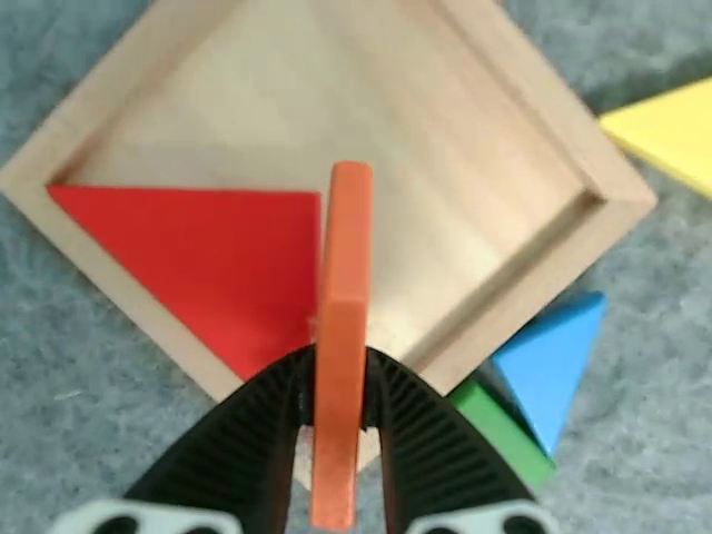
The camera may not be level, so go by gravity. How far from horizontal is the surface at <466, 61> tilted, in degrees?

32

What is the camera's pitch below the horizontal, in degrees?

81

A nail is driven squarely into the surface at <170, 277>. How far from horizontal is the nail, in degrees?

89

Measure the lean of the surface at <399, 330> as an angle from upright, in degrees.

89

